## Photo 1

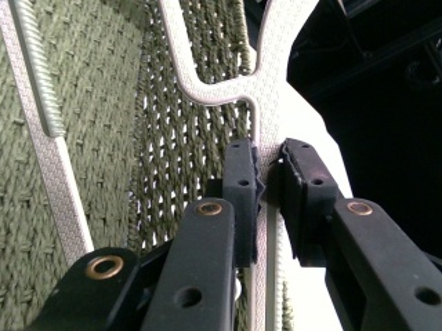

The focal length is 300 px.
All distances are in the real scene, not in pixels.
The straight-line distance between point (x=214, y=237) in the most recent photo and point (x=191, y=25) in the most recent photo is 23 centimeters.
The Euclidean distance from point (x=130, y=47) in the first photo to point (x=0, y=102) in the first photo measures 13 centimeters.
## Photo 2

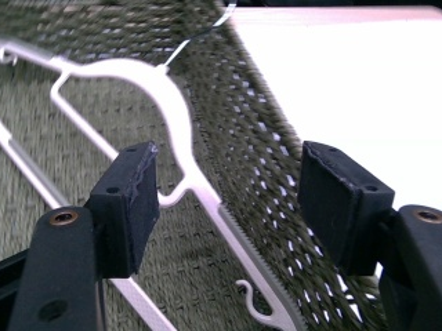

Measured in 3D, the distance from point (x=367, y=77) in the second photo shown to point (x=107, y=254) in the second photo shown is 43 centimeters.
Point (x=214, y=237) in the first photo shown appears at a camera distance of 6 centimeters.
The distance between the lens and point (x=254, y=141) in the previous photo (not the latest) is 10 centimeters.
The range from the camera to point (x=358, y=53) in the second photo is 44 centimeters.
